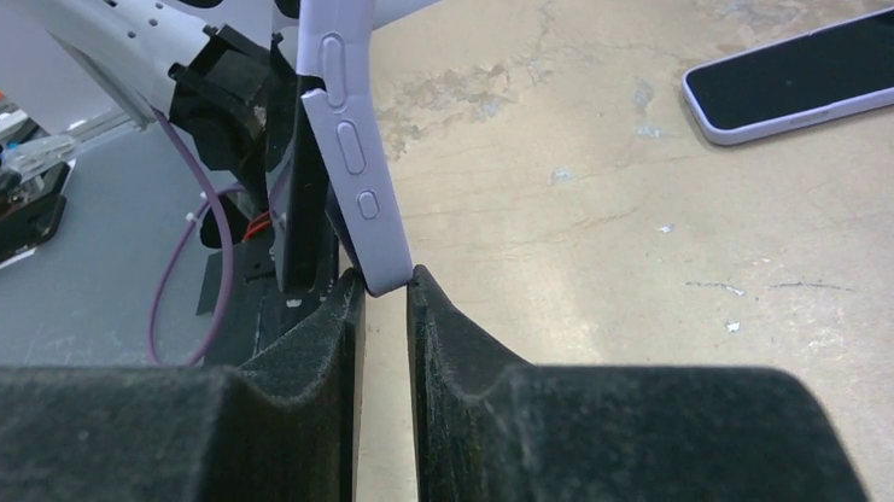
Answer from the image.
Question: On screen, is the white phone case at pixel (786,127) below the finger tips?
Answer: no

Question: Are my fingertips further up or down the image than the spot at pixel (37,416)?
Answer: up

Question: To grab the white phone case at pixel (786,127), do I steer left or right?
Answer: right

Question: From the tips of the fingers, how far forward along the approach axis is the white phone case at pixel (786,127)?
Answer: 163 mm

